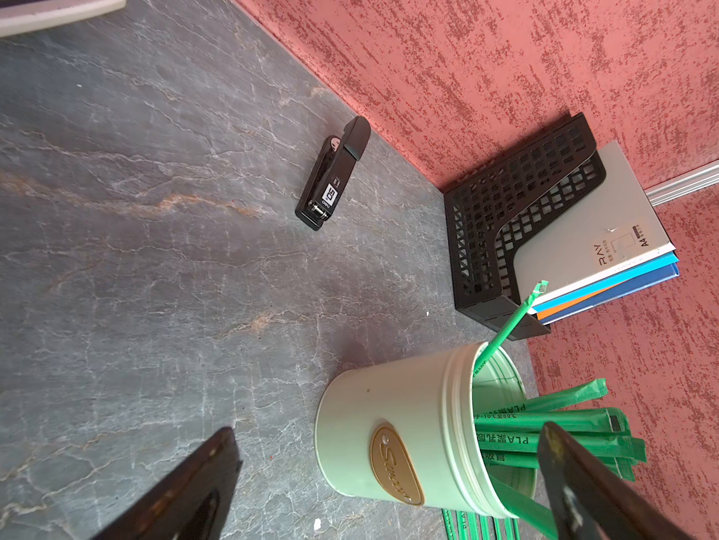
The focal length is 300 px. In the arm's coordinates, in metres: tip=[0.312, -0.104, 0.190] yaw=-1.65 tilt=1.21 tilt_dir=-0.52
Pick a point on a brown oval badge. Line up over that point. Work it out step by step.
Brown oval badge: at (396, 463)
Going straight down, the gripper lands at: (182, 452)
Error right in the picture: about 0.108 m
Error up in the picture: about -0.005 m
Picture right, in the arm's axes = (cos(yaw), sin(yaw)) = (cos(-1.65), sin(-1.65)) = (-0.079, -0.997)
Picture up, in the arm's axes = (-sin(yaw), cos(yaw)) = (0.997, -0.079)
Move = error right * picture right + error up * picture up = 0.108 * (-0.079, -0.997) + (-0.005) * (0.997, -0.079) = (-0.014, -0.107) m
Target = tip + move = (0.312, -0.104) + (-0.014, -0.107) = (0.298, -0.211) m
Distance to move = sqrt((-0.014)^2 + (-0.107)^2) = 0.108 m
Lined up before moving (within 0.02 m)? 0.108 >= 0.02, so no
